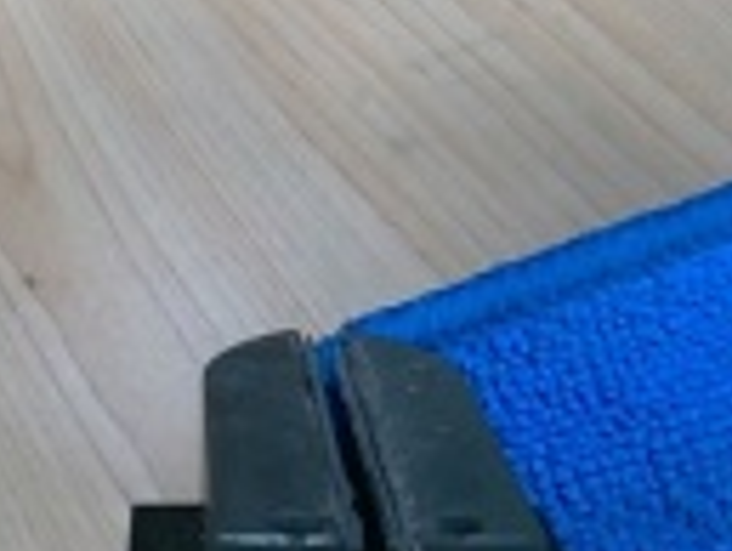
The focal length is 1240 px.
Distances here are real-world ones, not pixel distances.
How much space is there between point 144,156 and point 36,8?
55 millimetres

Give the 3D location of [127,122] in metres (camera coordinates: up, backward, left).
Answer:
(0.032, -0.254, 0.050)

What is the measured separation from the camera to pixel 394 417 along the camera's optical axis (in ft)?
0.300

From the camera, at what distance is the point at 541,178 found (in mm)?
253

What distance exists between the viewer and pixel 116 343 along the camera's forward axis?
0.215 m

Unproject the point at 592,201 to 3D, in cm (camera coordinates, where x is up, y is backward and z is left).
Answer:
(1.4, -25.0, -4.3)

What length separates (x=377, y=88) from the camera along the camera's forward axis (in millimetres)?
268

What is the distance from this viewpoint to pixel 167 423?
8.09 inches

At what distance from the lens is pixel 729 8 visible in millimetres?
295

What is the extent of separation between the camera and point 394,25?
28.2 cm

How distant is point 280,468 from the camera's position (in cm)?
8.3

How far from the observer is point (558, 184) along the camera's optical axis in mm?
252

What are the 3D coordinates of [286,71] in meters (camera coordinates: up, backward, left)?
(0.044, -0.269, 0.018)
